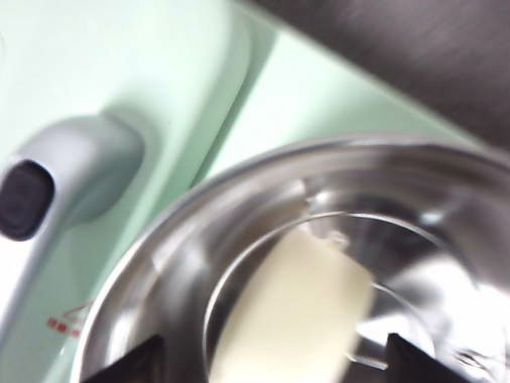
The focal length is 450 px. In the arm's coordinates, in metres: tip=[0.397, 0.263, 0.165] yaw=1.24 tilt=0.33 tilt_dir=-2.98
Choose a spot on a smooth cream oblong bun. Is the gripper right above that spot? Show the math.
Smooth cream oblong bun: pixel (291, 334)
Going straight down, the gripper lands at: (281, 341)
Error right in the image: about 0.003 m
Error up in the image: about 0.002 m
Image right, in the arm's axes = (cos(yaw), sin(yaw)) = (cos(1.24), sin(1.24)) = (0.325, 0.946)
Image up, in the arm's axes = (-sin(yaw), cos(yaw)) = (-0.946, 0.325)
Move = error right * image right + error up * image up = 0.003 * (0.325, 0.946) + 0.002 * (-0.946, 0.325) = (-0.001, 0.003) m
New position = tip + move = (0.397, 0.263) + (-0.001, 0.003) = (0.396, 0.266) m
Distance to move = sqrt((-0.001)^2 + 0.003^2) = 0.003 m
Lined up (within 0.02 m)? 0.003 < 0.02, so yes
